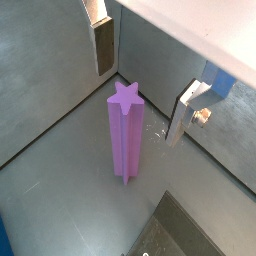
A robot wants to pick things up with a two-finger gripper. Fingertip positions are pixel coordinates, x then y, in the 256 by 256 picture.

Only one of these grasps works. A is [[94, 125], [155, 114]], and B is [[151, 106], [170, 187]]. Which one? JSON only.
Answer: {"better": "A", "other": "slips"}

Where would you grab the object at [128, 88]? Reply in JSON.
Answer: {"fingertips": [[101, 119], [150, 119]]}

